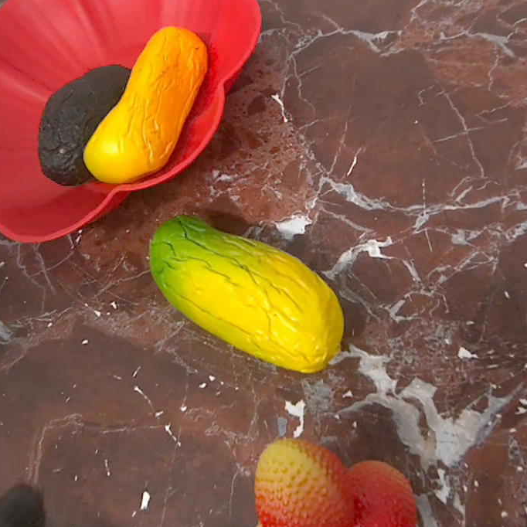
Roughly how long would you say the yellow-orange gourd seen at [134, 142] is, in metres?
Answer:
0.118 metres.
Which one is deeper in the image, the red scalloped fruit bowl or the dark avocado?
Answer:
The red scalloped fruit bowl.
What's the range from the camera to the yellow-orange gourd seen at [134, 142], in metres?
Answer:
0.326 metres.
